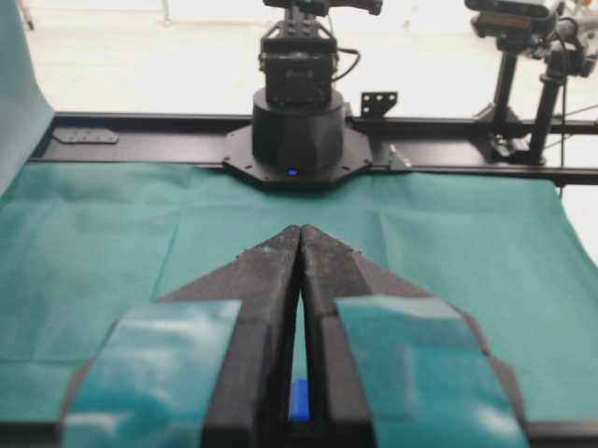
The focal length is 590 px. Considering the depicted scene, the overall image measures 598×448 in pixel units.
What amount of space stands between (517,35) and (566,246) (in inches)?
9.52

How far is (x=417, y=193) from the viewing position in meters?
0.762

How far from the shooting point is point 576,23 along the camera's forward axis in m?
0.731

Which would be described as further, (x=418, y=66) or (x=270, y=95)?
(x=418, y=66)

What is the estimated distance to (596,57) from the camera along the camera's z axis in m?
0.747

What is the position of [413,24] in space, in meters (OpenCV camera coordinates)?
(0.806, -1.271, 3.849)

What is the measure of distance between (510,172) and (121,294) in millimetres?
761

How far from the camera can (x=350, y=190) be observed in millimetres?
765

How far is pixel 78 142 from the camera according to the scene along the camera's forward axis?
2.952 ft

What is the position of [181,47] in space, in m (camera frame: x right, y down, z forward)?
(-0.632, -1.023, 3.502)

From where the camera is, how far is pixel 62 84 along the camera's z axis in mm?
2936

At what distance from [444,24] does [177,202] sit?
11.432 ft

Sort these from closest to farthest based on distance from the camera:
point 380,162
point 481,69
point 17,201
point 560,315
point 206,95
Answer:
point 560,315, point 17,201, point 380,162, point 206,95, point 481,69

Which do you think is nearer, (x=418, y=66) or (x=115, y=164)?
(x=115, y=164)

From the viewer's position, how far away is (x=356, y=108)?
3.370ft

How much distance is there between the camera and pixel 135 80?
9.872ft

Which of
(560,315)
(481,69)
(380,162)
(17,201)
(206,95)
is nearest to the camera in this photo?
(560,315)

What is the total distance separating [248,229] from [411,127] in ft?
1.244

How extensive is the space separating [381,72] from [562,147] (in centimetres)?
235.2

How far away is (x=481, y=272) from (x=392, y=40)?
3720mm

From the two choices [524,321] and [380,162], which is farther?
[380,162]

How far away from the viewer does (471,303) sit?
126 millimetres

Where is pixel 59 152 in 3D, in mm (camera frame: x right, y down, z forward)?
(-337, -100, 870)
